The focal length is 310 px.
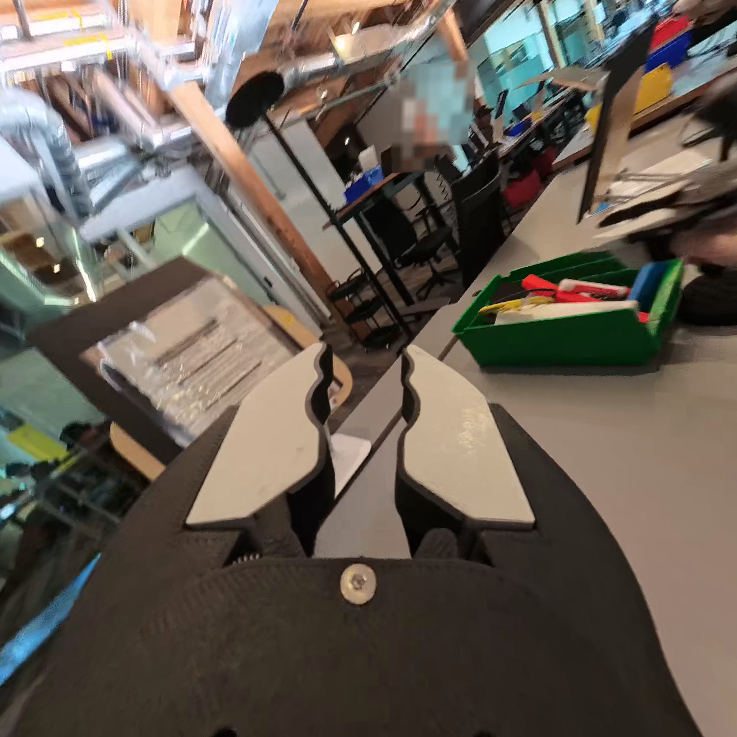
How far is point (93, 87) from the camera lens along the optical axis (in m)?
2.403

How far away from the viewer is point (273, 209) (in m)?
2.937

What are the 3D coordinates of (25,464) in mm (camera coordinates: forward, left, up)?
(3879, 4297, -1206)

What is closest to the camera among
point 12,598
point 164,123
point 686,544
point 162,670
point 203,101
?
point 162,670

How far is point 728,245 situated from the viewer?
1.010ft

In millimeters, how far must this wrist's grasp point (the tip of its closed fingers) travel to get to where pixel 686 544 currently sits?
338

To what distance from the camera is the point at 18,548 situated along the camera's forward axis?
13.471ft

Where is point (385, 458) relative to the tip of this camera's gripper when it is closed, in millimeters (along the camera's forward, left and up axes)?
(428, -33, -174)

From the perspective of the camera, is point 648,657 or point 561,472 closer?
point 648,657

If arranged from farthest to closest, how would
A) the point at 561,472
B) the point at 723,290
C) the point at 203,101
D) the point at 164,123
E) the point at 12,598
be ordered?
the point at 12,598
the point at 164,123
the point at 203,101
the point at 723,290
the point at 561,472

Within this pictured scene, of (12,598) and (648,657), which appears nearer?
(648,657)

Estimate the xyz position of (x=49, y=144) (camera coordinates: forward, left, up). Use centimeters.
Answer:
(205.4, 211.8, 148.8)

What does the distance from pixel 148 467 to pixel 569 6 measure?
740.4cm

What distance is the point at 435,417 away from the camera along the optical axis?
0.089 metres

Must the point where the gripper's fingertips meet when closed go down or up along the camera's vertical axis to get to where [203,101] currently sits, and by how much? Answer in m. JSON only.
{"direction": "up", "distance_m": 2.233}

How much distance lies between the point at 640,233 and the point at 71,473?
5144 millimetres

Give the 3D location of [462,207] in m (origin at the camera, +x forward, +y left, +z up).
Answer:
(1.091, -0.332, 0.567)

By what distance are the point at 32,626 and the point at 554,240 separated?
4504 mm

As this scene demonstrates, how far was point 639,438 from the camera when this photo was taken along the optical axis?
353mm

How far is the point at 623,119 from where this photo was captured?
2.406ft

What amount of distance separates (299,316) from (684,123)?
3986 millimetres

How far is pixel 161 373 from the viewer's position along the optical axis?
47.2 cm

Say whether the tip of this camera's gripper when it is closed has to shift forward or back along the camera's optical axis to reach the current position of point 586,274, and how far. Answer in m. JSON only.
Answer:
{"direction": "forward", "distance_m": 0.425}

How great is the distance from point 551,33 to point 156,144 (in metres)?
5.779

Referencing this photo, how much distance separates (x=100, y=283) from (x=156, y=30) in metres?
2.963

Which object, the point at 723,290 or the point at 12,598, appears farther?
the point at 12,598

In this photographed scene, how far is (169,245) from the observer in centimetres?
444.0
